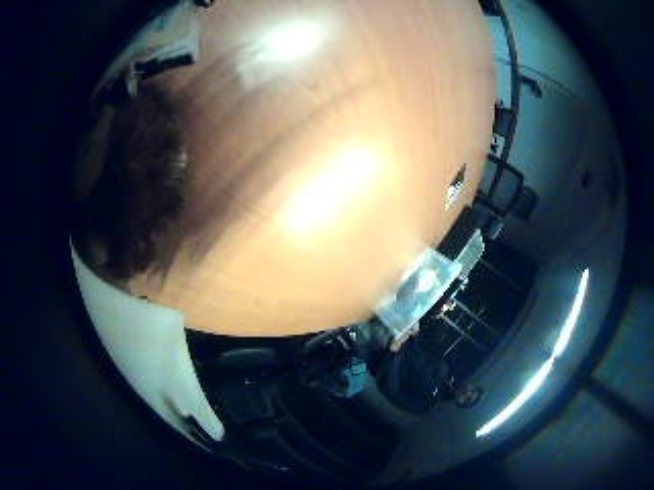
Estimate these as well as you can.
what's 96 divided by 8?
96 divided by 8 is 12.
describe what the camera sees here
A fisheye view of a room with a big brown tabletop, a dark fuzzy shape at the left, a pale box near the table edge and chairs beyond it.
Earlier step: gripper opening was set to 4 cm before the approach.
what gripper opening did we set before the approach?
4 cm
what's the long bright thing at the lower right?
a strip of lighting
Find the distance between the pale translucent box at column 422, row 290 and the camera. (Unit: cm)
57.4 centimetres
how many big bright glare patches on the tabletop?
There are two big glare patches.
